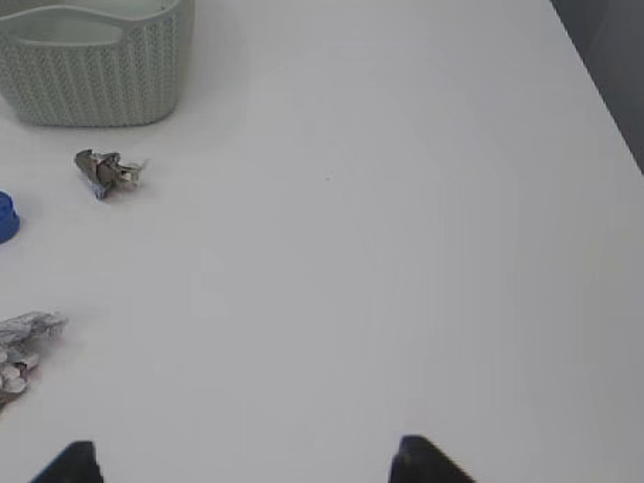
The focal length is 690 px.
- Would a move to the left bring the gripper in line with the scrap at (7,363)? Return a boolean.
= true
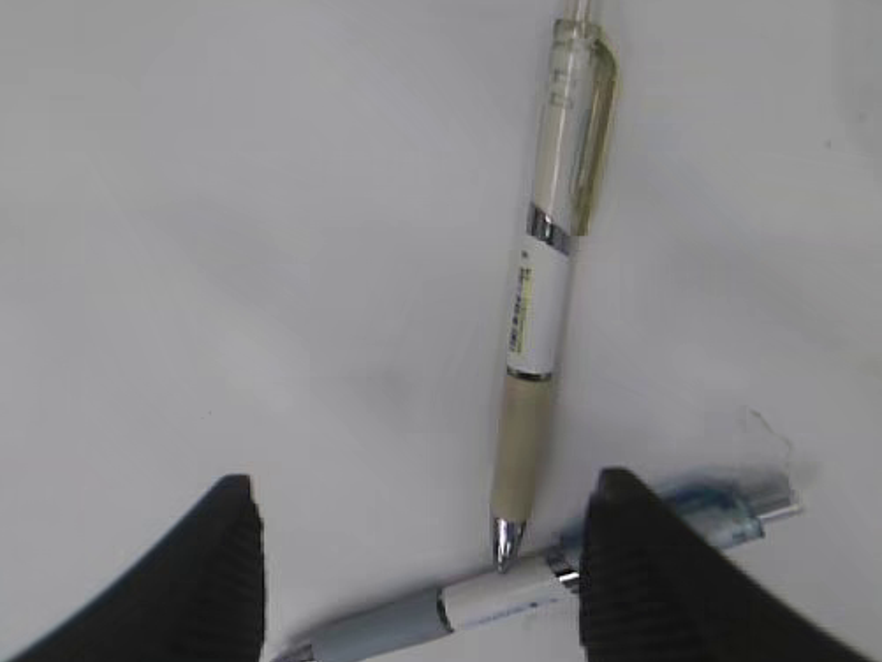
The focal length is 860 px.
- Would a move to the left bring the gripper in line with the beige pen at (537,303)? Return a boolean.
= false
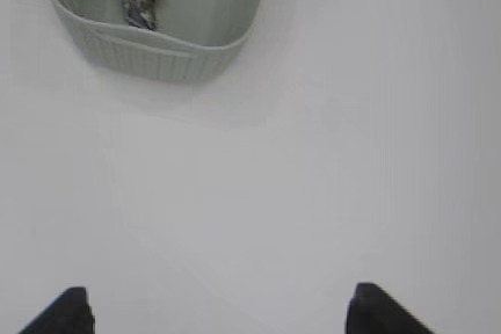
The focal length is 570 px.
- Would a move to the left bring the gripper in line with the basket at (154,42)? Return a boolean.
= true
